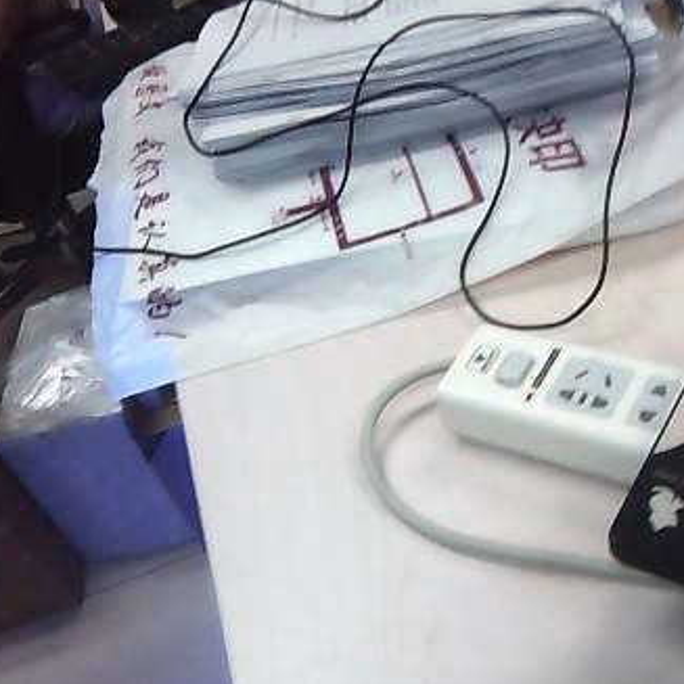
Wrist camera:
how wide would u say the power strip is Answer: 6.1 cm
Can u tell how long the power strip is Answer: 11.1 cm
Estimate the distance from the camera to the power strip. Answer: 45.2 cm
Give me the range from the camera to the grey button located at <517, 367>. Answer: 47.4 cm
